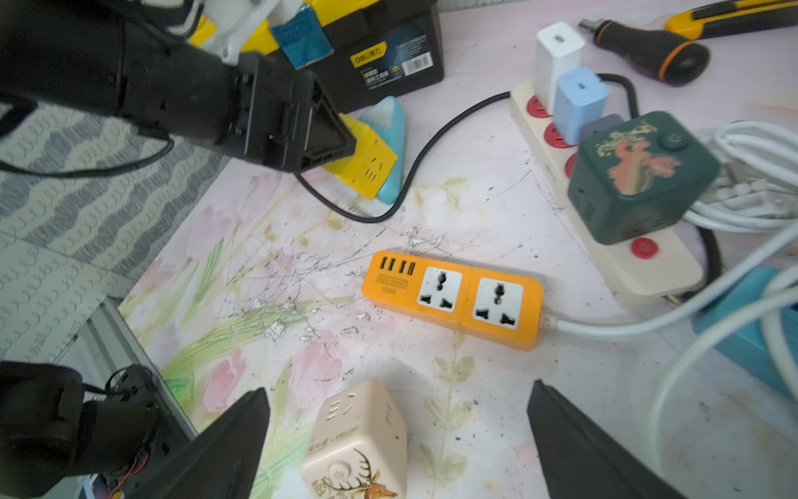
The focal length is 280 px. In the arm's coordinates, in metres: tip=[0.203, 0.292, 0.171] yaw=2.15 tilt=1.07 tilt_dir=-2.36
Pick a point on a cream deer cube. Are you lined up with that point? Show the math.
Cream deer cube: pixel (358, 440)
Going straight down, the gripper lands at: (465, 424)
Gap right in the image ≈ -0.057 m
Gap up in the image ≈ -0.010 m
Image right, in the arm's axes = (cos(yaw), sin(yaw)) = (cos(2.15), sin(2.15)) = (-0.547, 0.837)
Image up, in the arm's axes = (-sin(yaw), cos(yaw)) = (-0.837, -0.547)
Move = gap right * image right + gap up * image up = -0.057 * (-0.547, 0.837) + (-0.010) * (-0.837, -0.547) = (0.040, -0.042) m
New position = tip + move = (0.203, 0.292) + (0.040, -0.042) = (0.243, 0.250) m
Distance to move = sqrt(0.040^2 + (-0.042)^2) = 0.058 m
Lined up (within 0.02 m)? 0.058 >= 0.02, so no
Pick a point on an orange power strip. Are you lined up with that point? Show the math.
Orange power strip: pixel (452, 298)
Going straight down, the gripper lands at: (465, 424)
Gap right in the image ≈ 0.005 m (measured in the arm's xy plane; from this camera angle, the point appears left of the landing spot)
Gap up in the image ≈ 0.085 m
Image right, in the arm's axes = (cos(yaw), sin(yaw)) = (cos(2.15), sin(2.15)) = (-0.547, 0.837)
Image up, in the arm's axes = (-sin(yaw), cos(yaw)) = (-0.837, -0.547)
Move = gap right * image right + gap up * image up = 0.005 * (-0.547, 0.837) + 0.085 * (-0.837, -0.547) = (-0.074, -0.042) m
New position = tip + move = (0.203, 0.292) + (-0.074, -0.042) = (0.129, 0.250) m
Distance to move = sqrt((-0.074)^2 + (-0.042)^2) = 0.085 m
Lined up (within 0.02 m)? 0.085 >= 0.02, so no
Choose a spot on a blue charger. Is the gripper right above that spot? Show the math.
Blue charger: pixel (579, 103)
Going straight down, the gripper lands at: (465, 424)
Gap right in the image ≈ 0.130 m
Gap up in the image ≈ 0.209 m
Image right, in the arm's axes = (cos(yaw), sin(yaw)) = (cos(2.15), sin(2.15)) = (-0.547, 0.837)
Image up, in the arm's axes = (-sin(yaw), cos(yaw)) = (-0.837, -0.547)
Move = gap right * image right + gap up * image up = 0.130 * (-0.547, 0.837) + 0.209 * (-0.837, -0.547) = (-0.246, -0.006) m
New position = tip + move = (0.203, 0.292) + (-0.246, -0.006) = (-0.043, 0.286) m
Distance to move = sqrt((-0.246)^2 + (-0.006)^2) = 0.246 m
Lined up (within 0.02 m)? 0.246 >= 0.02, so no
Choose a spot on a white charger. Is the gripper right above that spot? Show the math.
White charger: pixel (557, 56)
Going straight down, the gripper lands at: (465, 424)
Gap right in the image ≈ 0.123 m
Gap up in the image ≈ 0.249 m
Image right, in the arm's axes = (cos(yaw), sin(yaw)) = (cos(2.15), sin(2.15)) = (-0.547, 0.837)
Image up, in the arm's axes = (-sin(yaw), cos(yaw)) = (-0.837, -0.547)
Move = gap right * image right + gap up * image up = 0.123 * (-0.547, 0.837) + 0.249 * (-0.837, -0.547) = (-0.276, -0.033) m
New position = tip + move = (0.203, 0.292) + (-0.276, -0.033) = (-0.073, 0.259) m
Distance to move = sqrt((-0.276)^2 + (-0.033)^2) = 0.278 m
Lined up (within 0.02 m)? 0.278 >= 0.02, so no
